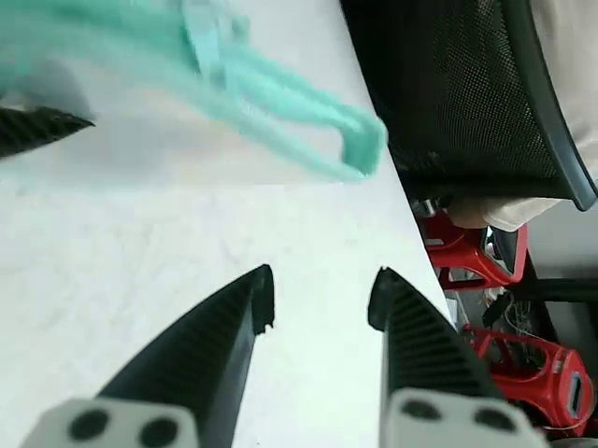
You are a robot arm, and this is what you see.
depth of the surface at (52, 390)
Measure in centimeters. Just the number.

26.9

Could you estimate how far the surface at (66, 376) is from the camera (centimeters)? Just the number.

27.5

how far away is the surface at (339, 357) from the camera in this shot
Measure in centimeters. Just the number.

41.8

